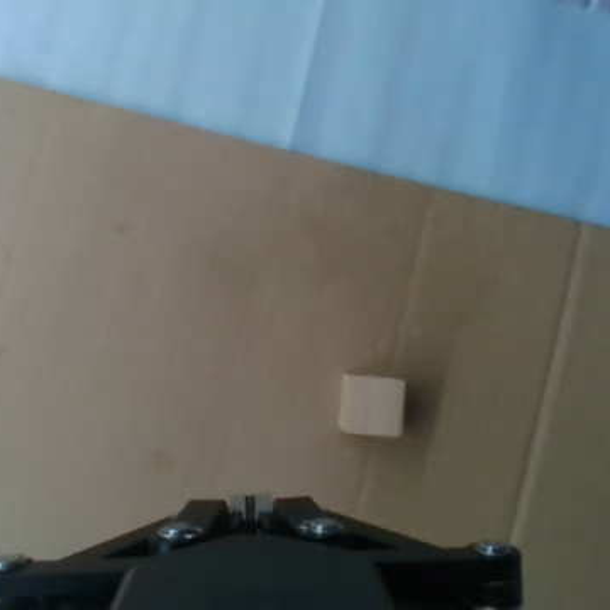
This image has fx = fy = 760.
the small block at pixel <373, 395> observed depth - 0.40 metres
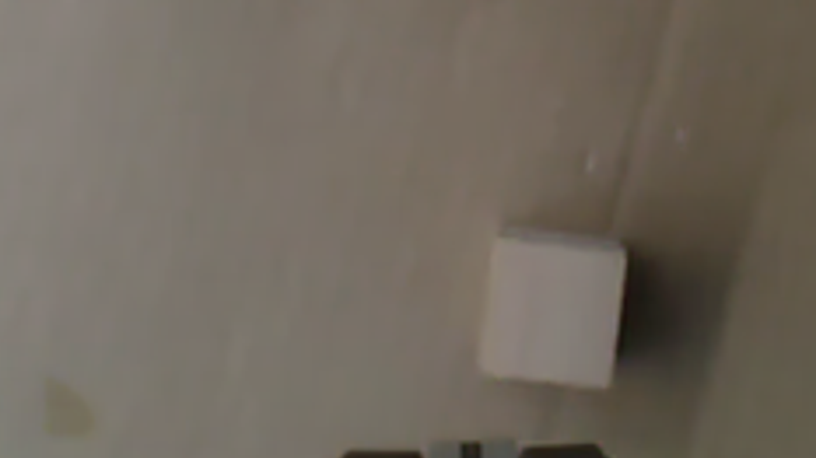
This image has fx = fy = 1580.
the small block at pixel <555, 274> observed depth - 0.35 metres
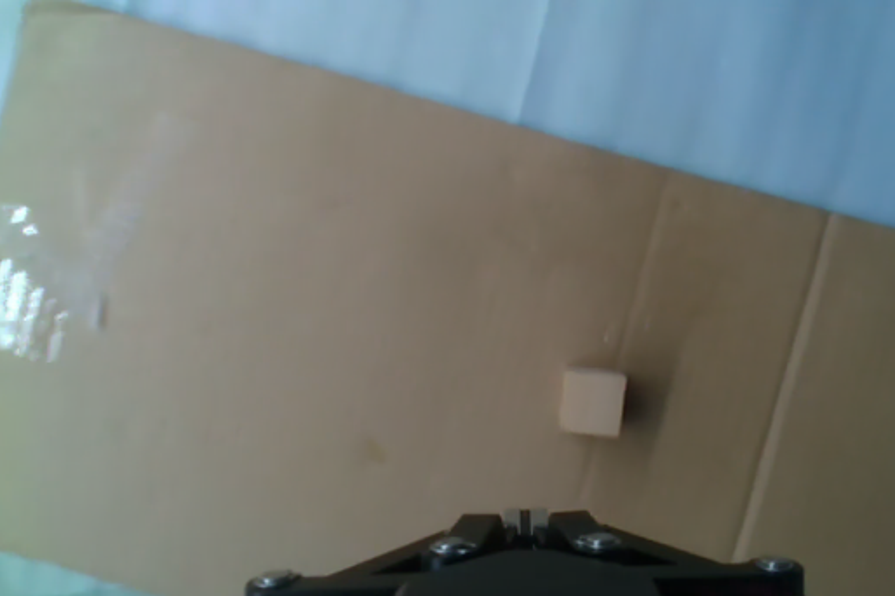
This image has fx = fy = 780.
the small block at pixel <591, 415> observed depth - 0.39 metres
